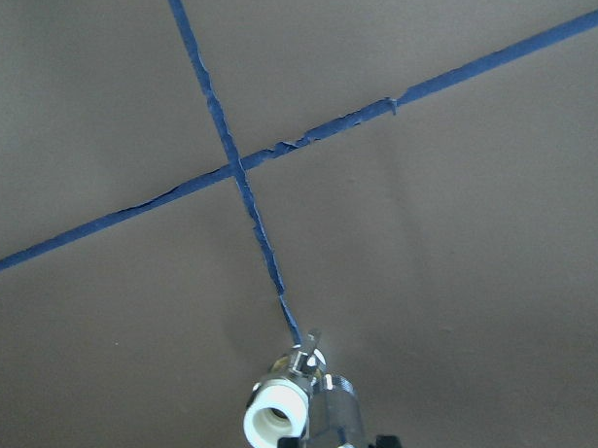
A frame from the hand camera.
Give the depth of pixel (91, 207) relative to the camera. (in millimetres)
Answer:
384 millimetres
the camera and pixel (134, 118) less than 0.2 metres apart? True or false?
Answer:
false
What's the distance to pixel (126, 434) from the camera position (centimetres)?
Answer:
38.9 centimetres
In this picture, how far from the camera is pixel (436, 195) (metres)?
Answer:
0.318 metres
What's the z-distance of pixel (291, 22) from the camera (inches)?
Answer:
13.2 inches
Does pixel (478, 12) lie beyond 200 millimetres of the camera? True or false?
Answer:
true
